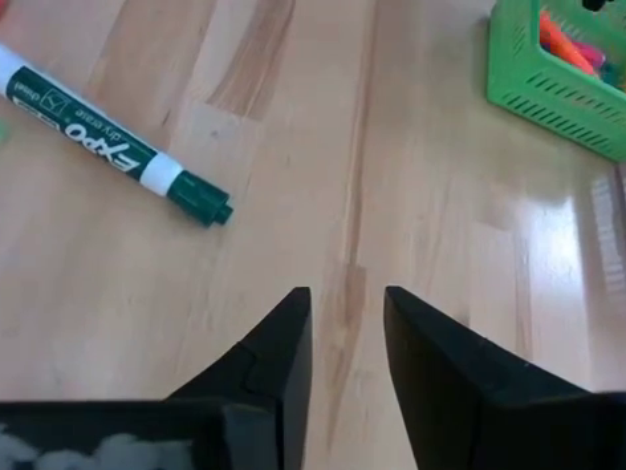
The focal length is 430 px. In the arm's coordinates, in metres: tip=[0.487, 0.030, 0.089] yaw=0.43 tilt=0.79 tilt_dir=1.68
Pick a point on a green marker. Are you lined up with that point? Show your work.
Green marker: pixel (0, 68)
Spot straight below the gripper: (273, 351)
Error right in the picture: about -0.124 m
Error up in the picture: about 0.103 m
Picture right, in the arm's axes = (cos(yaw), sin(yaw)) = (cos(0.43), sin(0.43)) = (0.909, 0.417)
Picture up, in the arm's axes = (-sin(yaw), cos(yaw)) = (-0.417, 0.909)
Move = error right * picture right + error up * picture up = -0.124 * (0.909, 0.417) + 0.103 * (-0.417, 0.909) = (-0.156, 0.042) m
Target = tip + move = (0.487, 0.030) + (-0.156, 0.042) = (0.331, 0.072) m
Length of the move = sqrt((-0.156)^2 + 0.042^2) = 0.162 m
Lined up (within 0.02 m)? 0.162 >= 0.02, so no
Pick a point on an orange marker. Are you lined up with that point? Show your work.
Orange marker: pixel (563, 45)
Spot straight below the gripper: (273, 351)
Error right in the picture: about 0.201 m
Error up in the picture: about 0.222 m
Picture right, in the arm's axes = (cos(yaw), sin(yaw)) = (cos(0.43), sin(0.43)) = (0.909, 0.417)
Picture up, in the arm's axes = (-sin(yaw), cos(yaw)) = (-0.417, 0.909)
Move = error right * picture right + error up * picture up = 0.201 * (0.909, 0.417) + 0.222 * (-0.417, 0.909) = (0.090, 0.286) m
Target = tip + move = (0.487, 0.030) + (0.090, 0.286) = (0.577, 0.316) m
Length of the move = sqrt(0.090^2 + 0.286^2) = 0.300 m
Lined up (within 0.02 m)? 0.300 >= 0.02, so no
